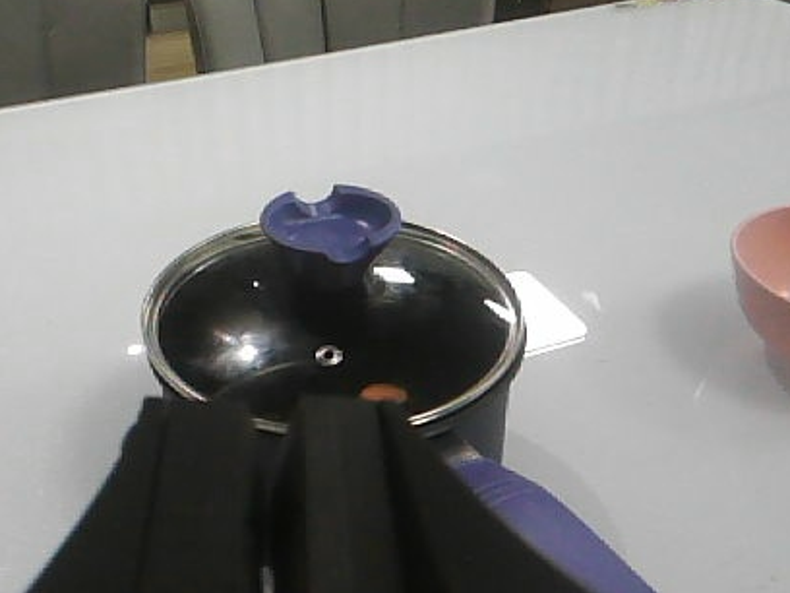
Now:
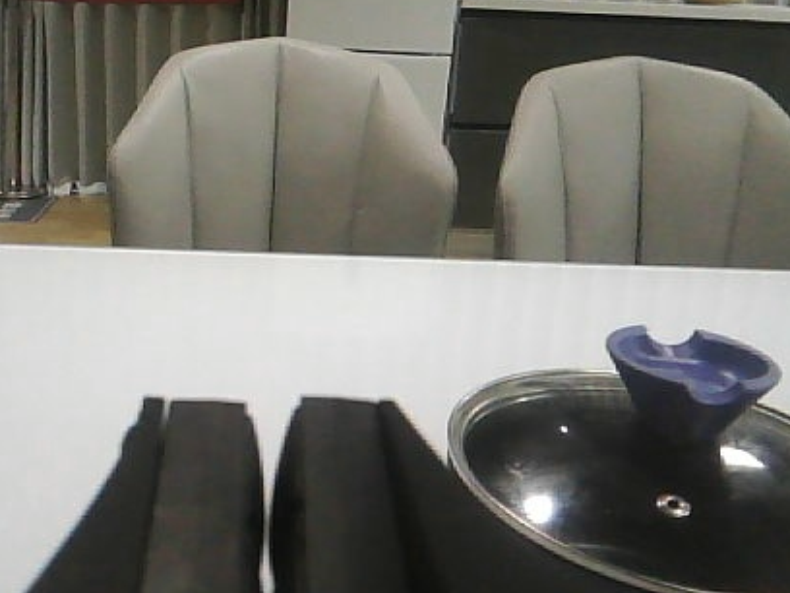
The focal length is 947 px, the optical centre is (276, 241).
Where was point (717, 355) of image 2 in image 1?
[352, 207]
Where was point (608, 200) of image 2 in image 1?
out of view
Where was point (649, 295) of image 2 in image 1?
[326, 86]
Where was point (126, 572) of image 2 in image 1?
on the gripper
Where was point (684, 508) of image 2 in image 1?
[337, 356]
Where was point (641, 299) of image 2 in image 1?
[320, 92]
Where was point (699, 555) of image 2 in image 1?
[351, 391]
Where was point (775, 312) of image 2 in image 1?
[434, 81]
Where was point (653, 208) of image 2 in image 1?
out of view
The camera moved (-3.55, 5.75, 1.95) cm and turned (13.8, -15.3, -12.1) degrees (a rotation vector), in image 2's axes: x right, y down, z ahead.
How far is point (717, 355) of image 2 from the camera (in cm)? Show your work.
Match in image 1: (352, 207)
Lens distortion: small
Without the rotation = (352, 207) rotated by (-13.8, 15.3, 12.1) degrees = (604, 489)
Shift in y = 489 - 355 = 134 px
Pixels from centre = 489 - 241 = 248 px
Depth = (focal length * move down - pixels from centre * move ahead) / shift = (947 * 5.75 - 248 * 1.95) / 134 = (5445.25 - 483.6) / 134 = 4961.65 / 134 = 37.0 cm
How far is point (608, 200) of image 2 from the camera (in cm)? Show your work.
Match in image 1: out of view, so can't triangulate
Depth by eye: about 136.7 cm
